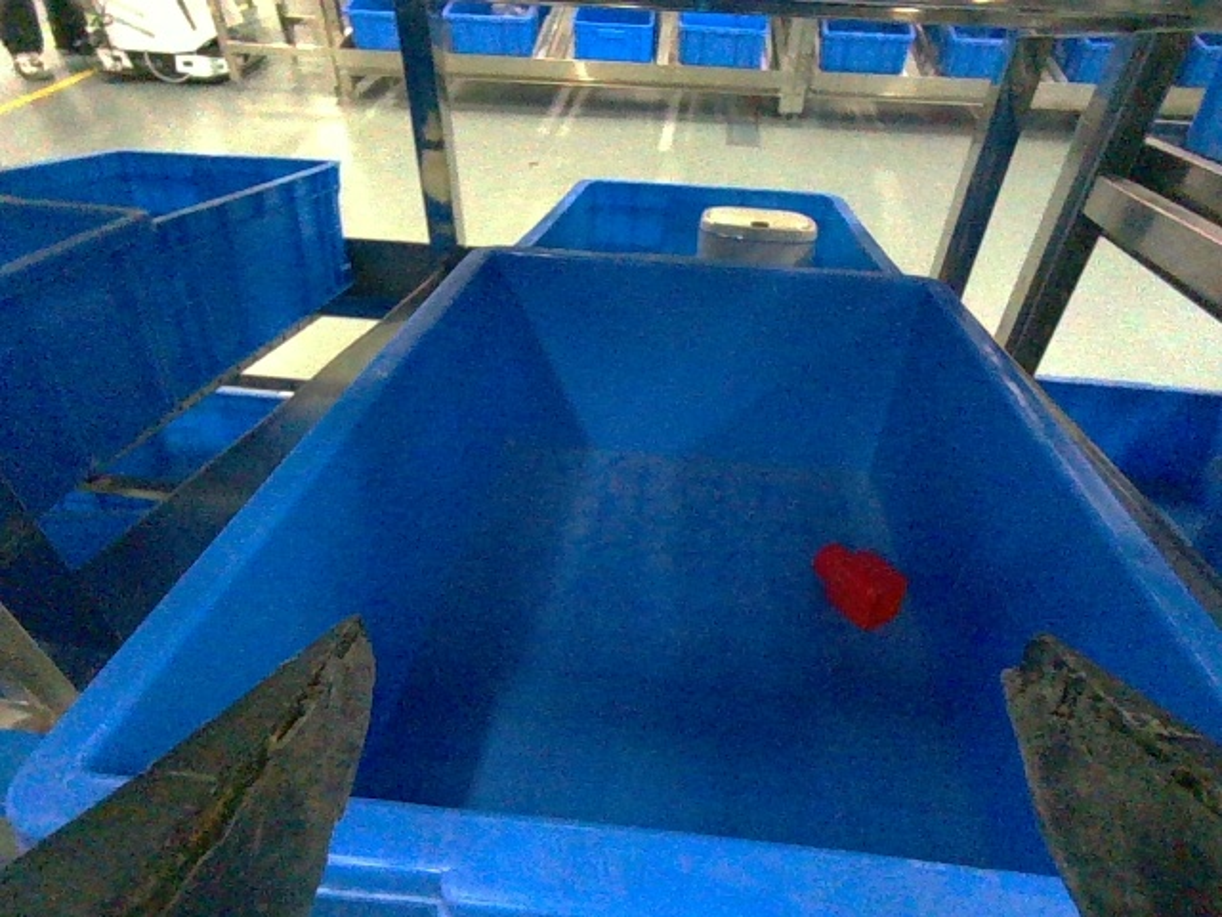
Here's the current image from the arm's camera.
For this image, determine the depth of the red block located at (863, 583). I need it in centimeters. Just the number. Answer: 48.6
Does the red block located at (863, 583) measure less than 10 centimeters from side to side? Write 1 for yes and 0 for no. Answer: 1
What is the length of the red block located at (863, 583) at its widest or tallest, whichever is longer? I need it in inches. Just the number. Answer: 2.5
